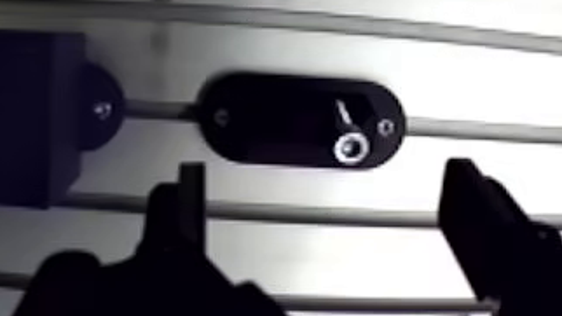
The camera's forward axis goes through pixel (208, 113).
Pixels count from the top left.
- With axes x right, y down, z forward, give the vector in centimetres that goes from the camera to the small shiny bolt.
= 6.4, 1.5, 29.8
